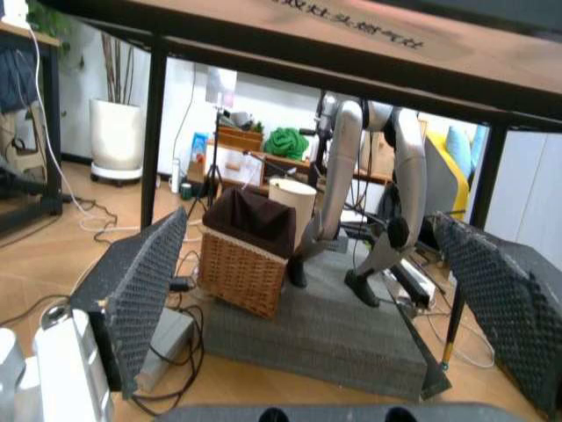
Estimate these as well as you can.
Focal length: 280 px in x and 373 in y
the wicker basket overall length (centimeters): 29
